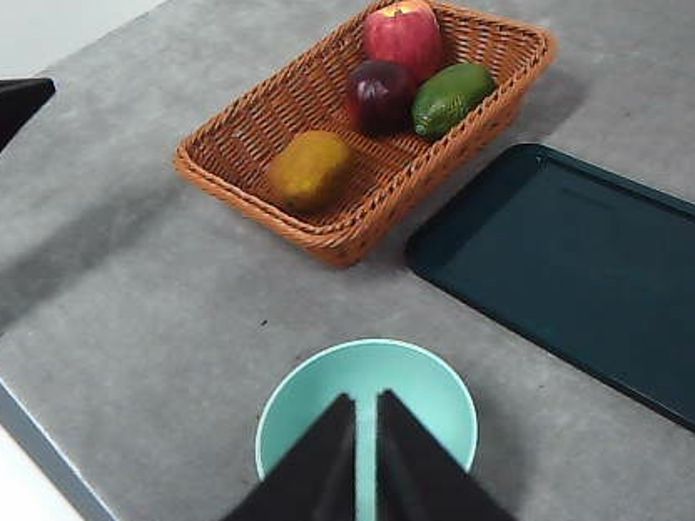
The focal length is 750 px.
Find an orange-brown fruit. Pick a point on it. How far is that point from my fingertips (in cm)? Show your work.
Where the fingertips would meet: at (368, 417), depth ≈ 12.3 cm
Orange-brown fruit: at (311, 169), depth ≈ 55.5 cm
Forward = object depth − fingertip depth = 55.5 − 12.3 = 43.2 cm
Right of the fingertips ≈ -3.9 cm
Down from the fingertips ≈ -7.9 cm
Distance = √(forward² + right² + down²) = √(43.2² + (-3.9)² + (-7.9)²) = 44.1 cm
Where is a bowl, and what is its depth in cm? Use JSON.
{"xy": [441, 414], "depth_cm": 43.3}
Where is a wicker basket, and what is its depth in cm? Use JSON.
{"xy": [253, 166], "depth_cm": 63.7}
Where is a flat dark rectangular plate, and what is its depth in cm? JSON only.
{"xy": [642, 291], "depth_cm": 49.8}
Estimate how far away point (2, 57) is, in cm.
138.5
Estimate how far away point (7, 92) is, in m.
0.509
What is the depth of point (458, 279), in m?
0.530
